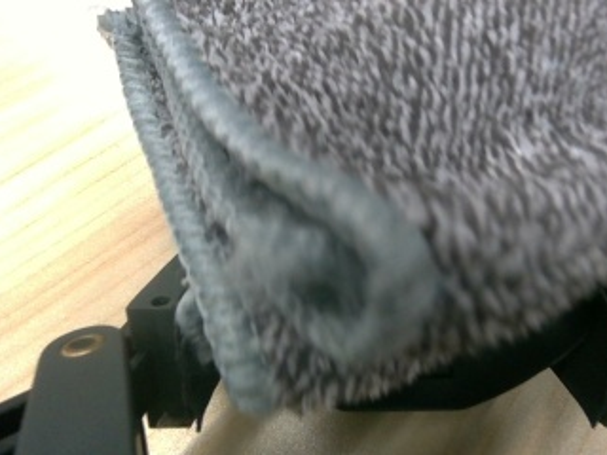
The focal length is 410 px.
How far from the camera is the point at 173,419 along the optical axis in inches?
2.78

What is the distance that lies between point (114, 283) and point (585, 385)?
10.9 cm

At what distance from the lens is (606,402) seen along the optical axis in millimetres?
59

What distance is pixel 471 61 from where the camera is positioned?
60 millimetres

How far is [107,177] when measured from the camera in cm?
13.2

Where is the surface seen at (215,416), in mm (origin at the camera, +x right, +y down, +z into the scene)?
(-20, 43, 94)

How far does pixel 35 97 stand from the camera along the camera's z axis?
152 mm

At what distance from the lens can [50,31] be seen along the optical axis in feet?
0.56

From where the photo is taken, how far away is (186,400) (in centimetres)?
6.9

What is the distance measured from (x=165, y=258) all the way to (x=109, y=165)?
0.133 feet

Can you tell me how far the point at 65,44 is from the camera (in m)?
0.17

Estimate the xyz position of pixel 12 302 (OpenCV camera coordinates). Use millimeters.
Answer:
(-75, 19, 113)

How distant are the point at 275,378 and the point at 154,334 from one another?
0.02 metres

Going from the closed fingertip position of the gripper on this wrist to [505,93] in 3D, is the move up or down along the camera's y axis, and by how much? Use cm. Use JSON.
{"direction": "up", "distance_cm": 2.8}

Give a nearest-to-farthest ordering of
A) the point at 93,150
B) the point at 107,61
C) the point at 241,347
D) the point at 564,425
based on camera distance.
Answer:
1. the point at 241,347
2. the point at 564,425
3. the point at 93,150
4. the point at 107,61

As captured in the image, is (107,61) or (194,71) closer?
(194,71)

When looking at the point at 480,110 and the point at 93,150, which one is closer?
the point at 480,110

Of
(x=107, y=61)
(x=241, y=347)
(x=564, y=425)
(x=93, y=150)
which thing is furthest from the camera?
(x=107, y=61)

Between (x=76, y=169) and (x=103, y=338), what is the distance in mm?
86

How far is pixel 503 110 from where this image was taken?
6.0 cm

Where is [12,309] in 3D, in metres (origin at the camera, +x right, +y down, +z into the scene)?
(-0.074, 0.021, 0.112)

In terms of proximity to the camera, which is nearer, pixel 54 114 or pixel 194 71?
pixel 194 71

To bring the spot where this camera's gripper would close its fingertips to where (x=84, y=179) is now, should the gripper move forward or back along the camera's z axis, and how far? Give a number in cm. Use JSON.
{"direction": "forward", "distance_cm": 2.0}

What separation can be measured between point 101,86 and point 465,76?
136 mm

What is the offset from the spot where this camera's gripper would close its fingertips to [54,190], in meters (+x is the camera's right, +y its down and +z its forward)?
(-0.095, -0.019, 0.018)

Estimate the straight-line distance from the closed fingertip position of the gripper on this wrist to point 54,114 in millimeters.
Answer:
119
